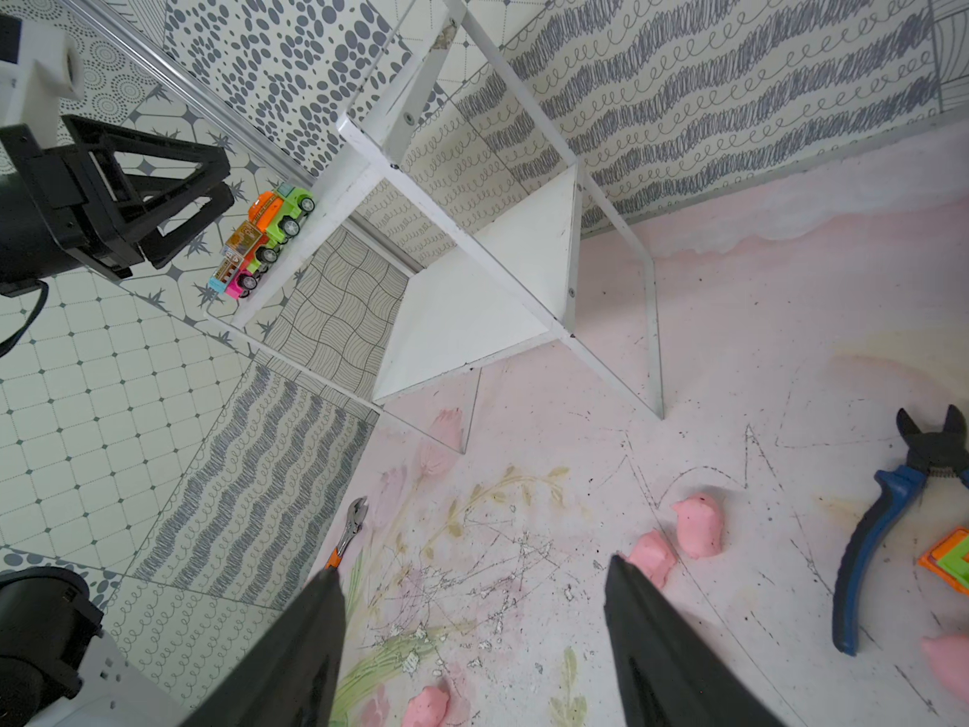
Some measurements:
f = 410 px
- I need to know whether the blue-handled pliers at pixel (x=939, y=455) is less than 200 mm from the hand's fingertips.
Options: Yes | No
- No
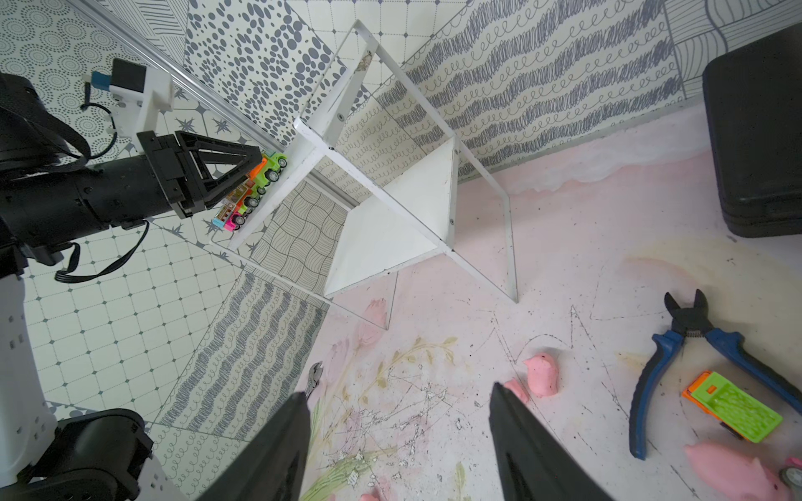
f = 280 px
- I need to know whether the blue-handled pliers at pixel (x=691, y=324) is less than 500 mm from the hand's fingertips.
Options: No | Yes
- Yes
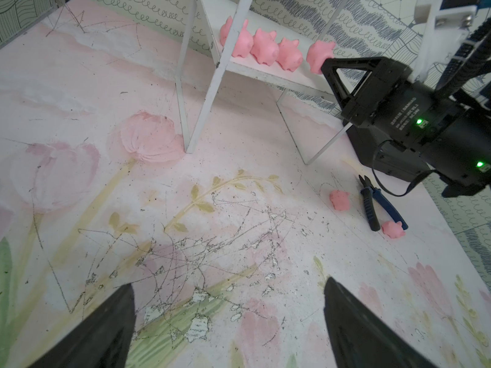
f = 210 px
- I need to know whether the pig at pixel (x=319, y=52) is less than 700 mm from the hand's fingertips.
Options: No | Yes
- Yes
